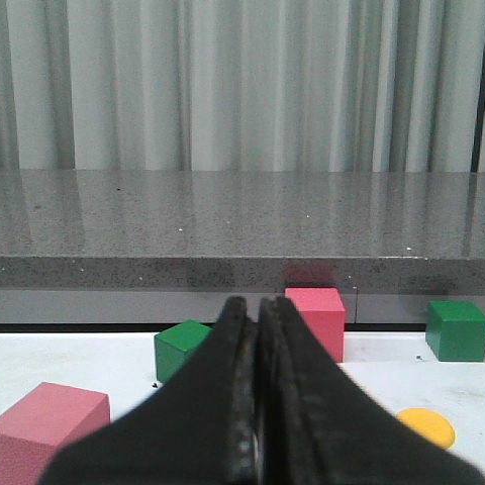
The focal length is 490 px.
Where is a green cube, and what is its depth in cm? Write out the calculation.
Pixel: (458, 327)
Edges: (457, 301), (457, 361)
Size in the image = 361 - 301 = 60 px
Actual size: about 6.4 cm
Distance = focal length * actual size / size in the image = 490 * 6.4 / 60 = 52.3 cm
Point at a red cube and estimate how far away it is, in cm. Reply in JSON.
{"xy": [56, 414], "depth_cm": 34.5}
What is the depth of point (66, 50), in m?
1.143
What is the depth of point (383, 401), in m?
0.460
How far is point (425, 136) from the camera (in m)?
1.173
